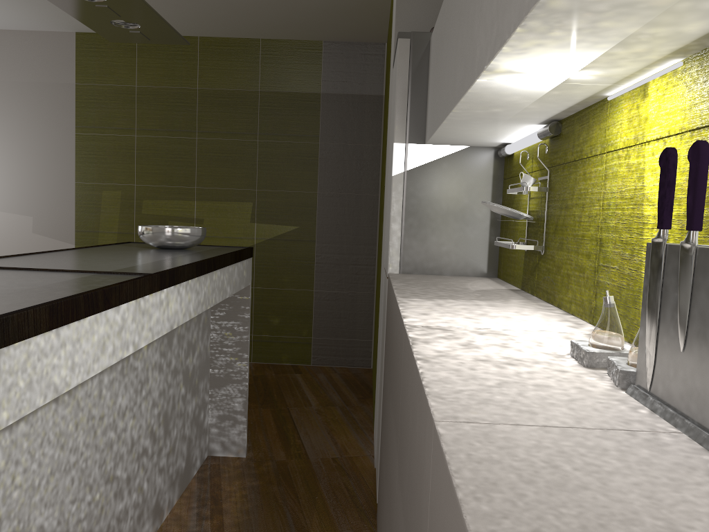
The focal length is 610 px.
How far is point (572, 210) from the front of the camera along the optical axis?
1670 mm

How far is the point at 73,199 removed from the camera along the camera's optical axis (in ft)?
17.3

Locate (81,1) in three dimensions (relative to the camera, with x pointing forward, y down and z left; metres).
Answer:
(2.01, -0.87, 0.90)

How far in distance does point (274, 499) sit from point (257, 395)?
1607 mm

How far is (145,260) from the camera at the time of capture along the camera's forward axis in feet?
7.29

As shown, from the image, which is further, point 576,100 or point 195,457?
point 195,457

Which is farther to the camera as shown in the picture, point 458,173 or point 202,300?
point 458,173

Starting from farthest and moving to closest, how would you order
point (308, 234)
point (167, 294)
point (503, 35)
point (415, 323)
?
1. point (308, 234)
2. point (167, 294)
3. point (415, 323)
4. point (503, 35)

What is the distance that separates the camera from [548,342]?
1254 mm

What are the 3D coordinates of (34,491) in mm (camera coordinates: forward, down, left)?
(1552, 570, 810)

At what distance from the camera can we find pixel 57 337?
1224 mm

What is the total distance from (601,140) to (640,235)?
339mm

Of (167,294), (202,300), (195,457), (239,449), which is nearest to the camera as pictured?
(167,294)

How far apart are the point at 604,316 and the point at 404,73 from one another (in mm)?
1722

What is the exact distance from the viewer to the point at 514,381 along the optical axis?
37.1 inches

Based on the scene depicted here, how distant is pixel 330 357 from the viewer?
5332 millimetres

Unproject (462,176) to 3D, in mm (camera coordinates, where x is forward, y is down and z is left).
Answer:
(2573, -376, -451)

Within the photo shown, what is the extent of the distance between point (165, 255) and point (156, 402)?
23.2 inches

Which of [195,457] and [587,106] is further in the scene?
[195,457]

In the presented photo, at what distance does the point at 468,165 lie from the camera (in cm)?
257

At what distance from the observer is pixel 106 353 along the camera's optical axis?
1.46 meters

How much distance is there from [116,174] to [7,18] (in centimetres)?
143

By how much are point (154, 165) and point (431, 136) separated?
3.55 m
